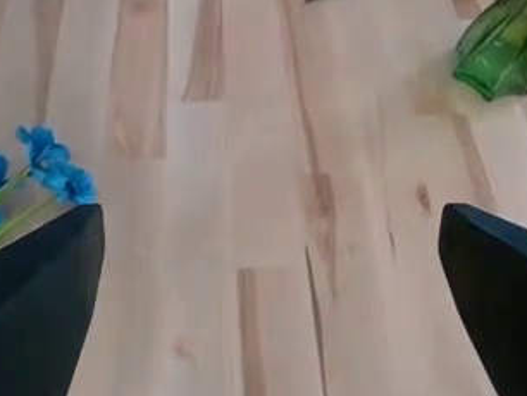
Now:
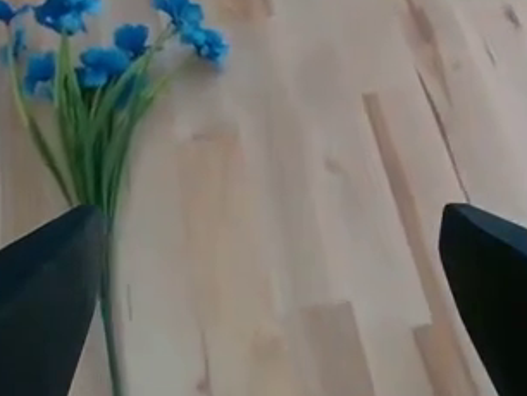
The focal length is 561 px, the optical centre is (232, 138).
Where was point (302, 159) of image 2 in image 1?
[150, 338]
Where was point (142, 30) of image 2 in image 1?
[2, 162]
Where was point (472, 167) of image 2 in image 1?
[343, 382]
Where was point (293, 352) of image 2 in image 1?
out of view
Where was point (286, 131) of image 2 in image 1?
[142, 301]
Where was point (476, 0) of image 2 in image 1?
[388, 172]
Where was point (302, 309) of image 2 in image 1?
out of view
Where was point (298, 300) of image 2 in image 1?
out of view
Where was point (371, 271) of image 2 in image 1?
out of view
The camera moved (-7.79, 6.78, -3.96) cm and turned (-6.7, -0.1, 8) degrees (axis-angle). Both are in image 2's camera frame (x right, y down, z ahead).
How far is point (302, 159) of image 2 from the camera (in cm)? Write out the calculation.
Same point in image 1: (150, 338)
Lens distortion: small
Corrected for the turn = (150, 338) rotated by (6.7, 0.1, -8) degrees = (177, 276)
Disparity in x = 177 - 302 = -125 px
Pixels from centre = 177 - 232 = -55 px
Depth = (focal length · move right - pixels from centre · move ahead) / disparity = (561 · (-7.79) - (-55) · (-3.96)) / (-125) = (-4370.19 - 217.8) / (-125) = -4587.99 / (-125) = 36.7 cm
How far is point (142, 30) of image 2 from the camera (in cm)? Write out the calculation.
Same point in image 1: (2, 162)
Lens distortion: small
Corrected for the turn = (2, 162) rotated by (6.7, 0.1, -8) degrees = (4, 128)
Disparity in x = 4 - 142 = -138 px
Pixels from centre = 4 - 232 = -228 px
Depth = (focal length · move right - pixels from centre · move ahead) / disparity = (561 · (-7.79) - (-228) · (-3.96)) / (-138) = (-4370.19 - 902.88) / (-138) = -5273.07 / (-138) = 38.2 cm
